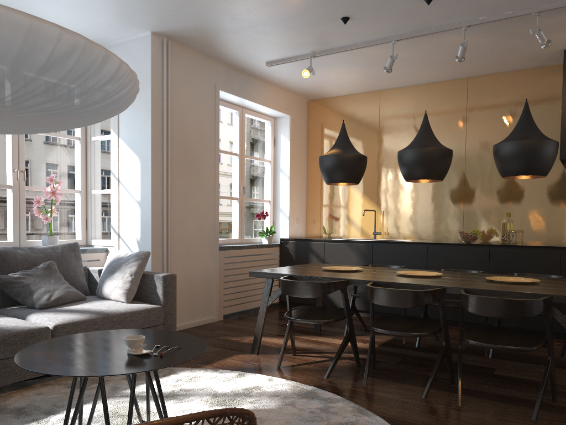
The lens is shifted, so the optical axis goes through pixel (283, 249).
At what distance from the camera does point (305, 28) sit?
4.31 meters

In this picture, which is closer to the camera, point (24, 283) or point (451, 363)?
point (451, 363)

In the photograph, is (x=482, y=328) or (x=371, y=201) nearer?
(x=482, y=328)

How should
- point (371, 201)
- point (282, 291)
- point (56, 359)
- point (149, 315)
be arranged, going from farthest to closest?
point (371, 201)
point (149, 315)
point (282, 291)
point (56, 359)

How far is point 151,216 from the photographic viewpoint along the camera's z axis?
4.51 metres

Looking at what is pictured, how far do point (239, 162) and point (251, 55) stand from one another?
133 cm

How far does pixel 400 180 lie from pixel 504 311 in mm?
3631

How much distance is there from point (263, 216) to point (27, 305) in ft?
10.2

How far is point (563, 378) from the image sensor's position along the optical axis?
3454 millimetres

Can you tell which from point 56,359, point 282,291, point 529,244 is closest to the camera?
point 56,359

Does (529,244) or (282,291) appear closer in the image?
(282,291)

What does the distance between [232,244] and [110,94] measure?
4.04 m

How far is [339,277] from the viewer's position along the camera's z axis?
11.8 feet

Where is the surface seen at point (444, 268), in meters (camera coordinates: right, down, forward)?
(1.71, 0.20, 5.19)

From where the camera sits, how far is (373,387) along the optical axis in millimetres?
3225

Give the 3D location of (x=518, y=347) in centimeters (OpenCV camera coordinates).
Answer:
(133, 55, 275)

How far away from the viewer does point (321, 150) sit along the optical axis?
22.1 feet

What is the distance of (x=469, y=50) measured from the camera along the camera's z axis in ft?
15.8

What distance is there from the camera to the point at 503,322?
4.89 meters

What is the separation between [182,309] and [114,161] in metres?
1.59

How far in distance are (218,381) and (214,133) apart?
113 inches

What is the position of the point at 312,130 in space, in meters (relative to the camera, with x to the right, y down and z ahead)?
(0.41, -1.65, 6.79)

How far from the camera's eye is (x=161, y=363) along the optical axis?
2.06 meters
